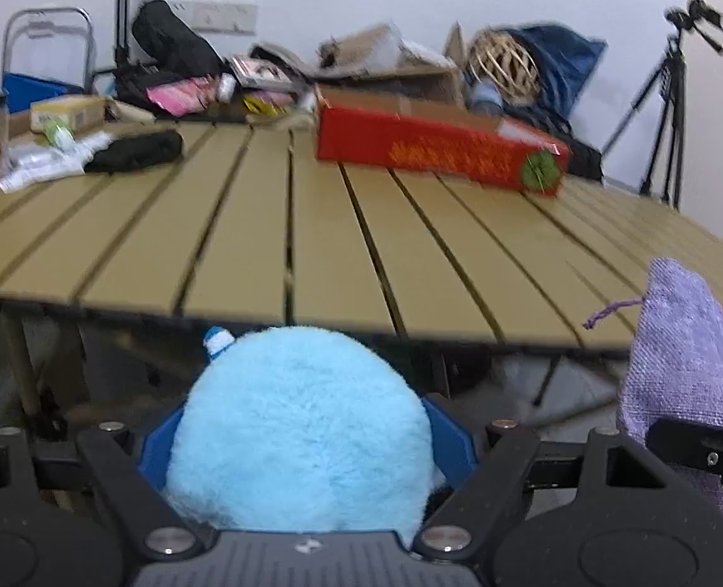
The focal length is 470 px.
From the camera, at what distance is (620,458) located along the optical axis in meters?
0.087

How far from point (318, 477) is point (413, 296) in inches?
7.44

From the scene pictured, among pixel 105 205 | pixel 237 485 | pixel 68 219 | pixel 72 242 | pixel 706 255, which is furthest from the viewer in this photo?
pixel 706 255

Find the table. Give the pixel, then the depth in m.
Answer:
(313,216), 0.381 m

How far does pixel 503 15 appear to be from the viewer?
3.802 feet

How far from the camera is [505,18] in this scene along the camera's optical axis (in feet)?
3.817

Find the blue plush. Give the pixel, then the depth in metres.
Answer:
(300, 432), 0.114 metres

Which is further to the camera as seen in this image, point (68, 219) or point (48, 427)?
point (48, 427)

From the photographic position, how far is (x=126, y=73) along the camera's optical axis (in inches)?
32.50

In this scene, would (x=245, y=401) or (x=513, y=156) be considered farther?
(x=513, y=156)

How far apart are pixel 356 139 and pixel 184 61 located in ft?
2.343

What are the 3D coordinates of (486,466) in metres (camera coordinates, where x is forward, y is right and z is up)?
(0.085, 0.025, -0.033)

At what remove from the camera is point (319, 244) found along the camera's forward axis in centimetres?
33.4

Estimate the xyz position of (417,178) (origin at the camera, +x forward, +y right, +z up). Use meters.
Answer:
(0.548, 0.067, 0.136)

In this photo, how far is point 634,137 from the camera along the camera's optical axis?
137.9 cm

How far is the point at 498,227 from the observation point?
0.443 meters

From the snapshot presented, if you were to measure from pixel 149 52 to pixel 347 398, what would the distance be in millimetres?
1205

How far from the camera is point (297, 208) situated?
39.1 centimetres

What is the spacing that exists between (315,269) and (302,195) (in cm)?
14.8
